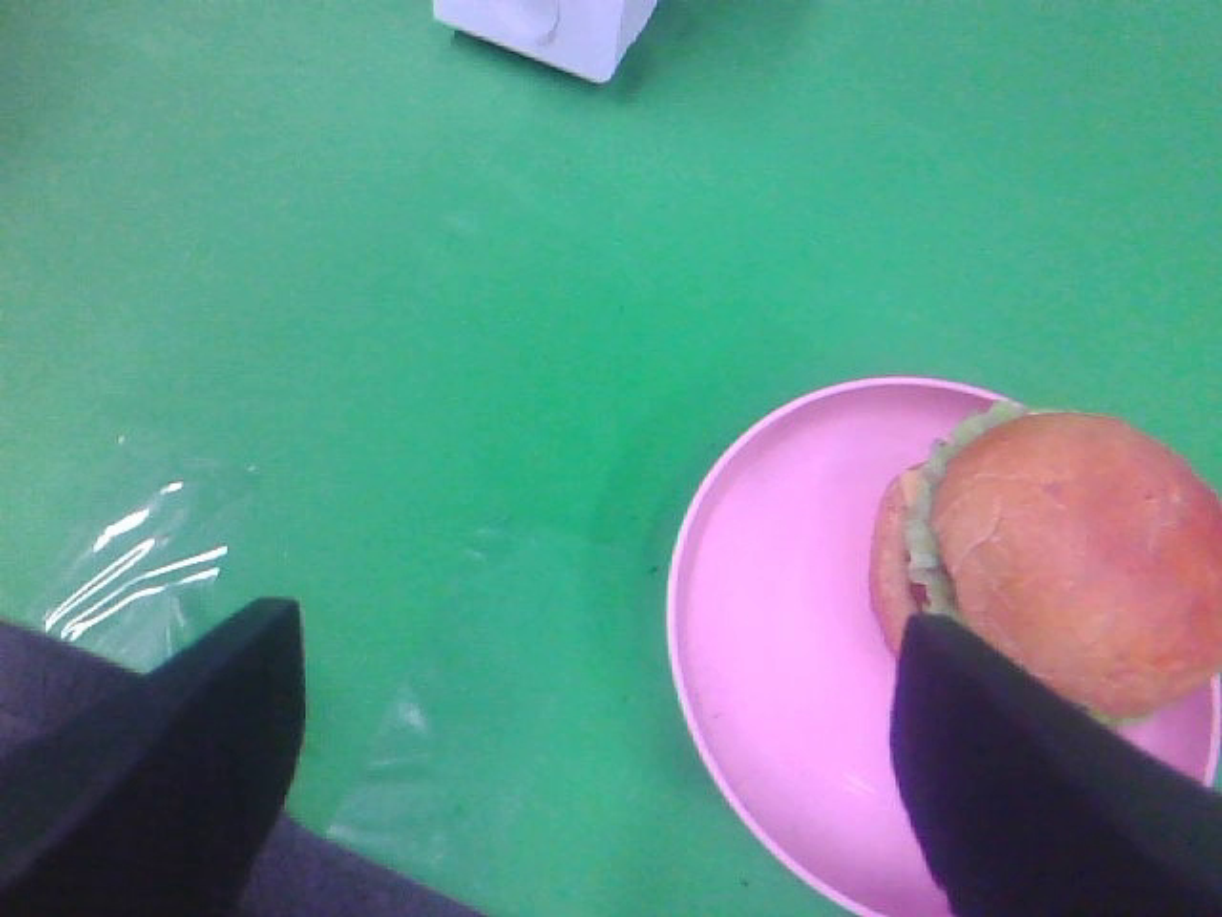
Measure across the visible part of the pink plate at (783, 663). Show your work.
Actual span ≈ 18.2 cm
Edges: (796, 873), (843, 384)
Span in the image = √((843 − 796)² + (873 − 384)²) = 491 px
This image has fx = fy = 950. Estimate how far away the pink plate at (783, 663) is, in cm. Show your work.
Distance = focal length × actual span ÷ span in the image = 950 × 18.2 ÷ 491 = 35.2 cm
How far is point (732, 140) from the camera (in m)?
0.461
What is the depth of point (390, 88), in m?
0.452
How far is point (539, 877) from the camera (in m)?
0.333
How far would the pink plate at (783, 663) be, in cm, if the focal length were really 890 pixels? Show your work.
Distance = focal length × actual span ÷ span in the image = 890 × 18.2 ÷ 491 = 33.0 cm
